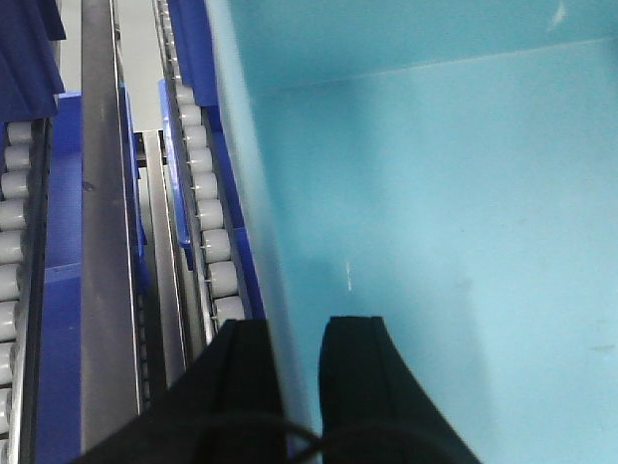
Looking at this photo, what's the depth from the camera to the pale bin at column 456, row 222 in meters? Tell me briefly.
0.20 m from the camera.
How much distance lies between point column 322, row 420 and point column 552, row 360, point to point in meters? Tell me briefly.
It comes to 0.15 m.
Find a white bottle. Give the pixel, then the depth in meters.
This photo doesn't show any white bottle.
